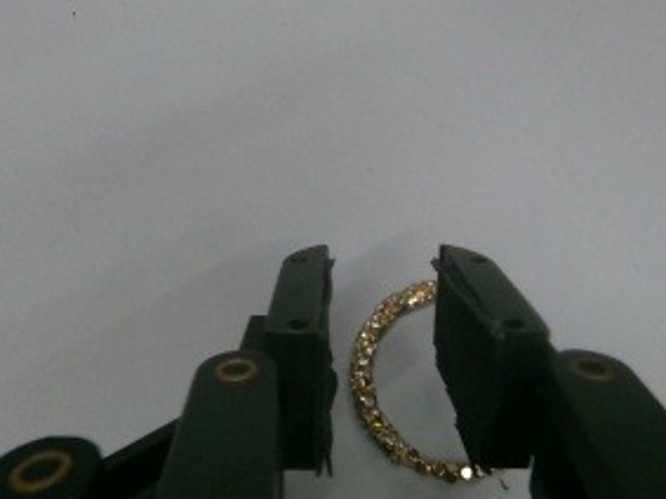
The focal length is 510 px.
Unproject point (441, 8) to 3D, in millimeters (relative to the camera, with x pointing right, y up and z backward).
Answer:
(34, 76, -161)

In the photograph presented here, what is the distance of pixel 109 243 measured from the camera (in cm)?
12.2

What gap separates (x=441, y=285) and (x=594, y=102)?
9.5cm

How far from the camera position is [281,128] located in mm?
139

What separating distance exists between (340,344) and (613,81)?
0.377ft

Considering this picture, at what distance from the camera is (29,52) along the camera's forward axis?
0.146 m

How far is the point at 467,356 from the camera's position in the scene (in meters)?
0.079

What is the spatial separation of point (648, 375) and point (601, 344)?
0.039 ft

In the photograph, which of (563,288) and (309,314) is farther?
(563,288)

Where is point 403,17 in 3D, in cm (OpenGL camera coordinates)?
(2.2, 7.2, -15.9)

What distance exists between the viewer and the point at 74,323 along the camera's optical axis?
0.114 metres

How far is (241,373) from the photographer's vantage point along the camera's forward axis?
0.071 metres

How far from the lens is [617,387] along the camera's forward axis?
0.065m

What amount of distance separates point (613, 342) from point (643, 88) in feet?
0.268

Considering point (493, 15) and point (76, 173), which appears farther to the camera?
point (493, 15)

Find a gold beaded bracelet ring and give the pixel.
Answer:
(368, 377)

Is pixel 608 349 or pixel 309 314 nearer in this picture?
pixel 309 314

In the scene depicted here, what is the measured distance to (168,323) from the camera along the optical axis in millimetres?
115
